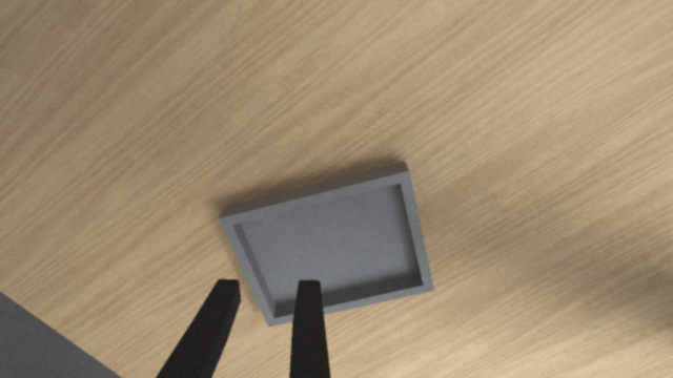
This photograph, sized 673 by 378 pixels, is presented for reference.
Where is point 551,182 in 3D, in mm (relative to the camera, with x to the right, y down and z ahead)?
(153, -5, 295)

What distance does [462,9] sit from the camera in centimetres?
24.5

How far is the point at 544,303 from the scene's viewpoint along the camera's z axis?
344 millimetres

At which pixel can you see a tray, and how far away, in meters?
(332, 243), 0.311 meters

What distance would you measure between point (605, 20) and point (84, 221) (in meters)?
0.37

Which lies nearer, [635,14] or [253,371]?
[635,14]

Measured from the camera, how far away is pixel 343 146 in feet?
0.92

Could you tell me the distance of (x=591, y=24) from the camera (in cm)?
25.0

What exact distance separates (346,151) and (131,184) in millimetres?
152

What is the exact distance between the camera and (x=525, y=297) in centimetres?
34.1

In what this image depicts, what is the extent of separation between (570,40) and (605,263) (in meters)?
0.18

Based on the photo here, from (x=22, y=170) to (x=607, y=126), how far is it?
399 millimetres

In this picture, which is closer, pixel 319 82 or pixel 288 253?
pixel 319 82

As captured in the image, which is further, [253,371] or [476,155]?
[253,371]

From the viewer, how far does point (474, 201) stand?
0.30m

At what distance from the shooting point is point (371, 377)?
1.244ft

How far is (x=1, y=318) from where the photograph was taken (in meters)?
1.25

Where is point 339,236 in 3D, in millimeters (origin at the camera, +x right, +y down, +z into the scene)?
(2, 36, 309)
